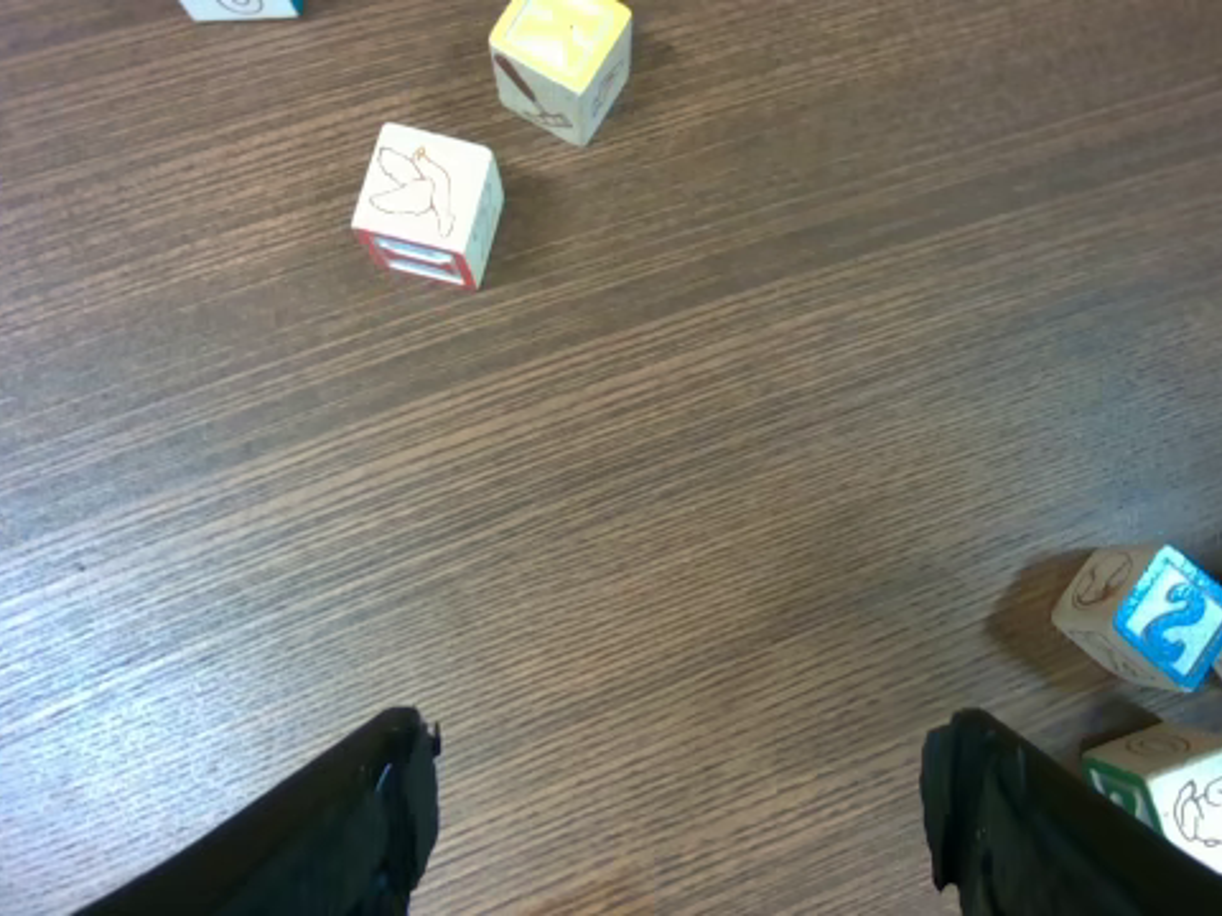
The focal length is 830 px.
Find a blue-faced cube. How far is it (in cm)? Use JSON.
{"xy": [1144, 611], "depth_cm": 21.8}
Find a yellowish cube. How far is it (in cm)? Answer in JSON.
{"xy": [561, 39], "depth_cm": 22.3}
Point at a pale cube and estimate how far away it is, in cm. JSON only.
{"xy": [431, 189], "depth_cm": 21.3}
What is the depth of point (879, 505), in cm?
24.5
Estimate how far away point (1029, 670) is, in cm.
24.3
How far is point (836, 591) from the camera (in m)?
0.24
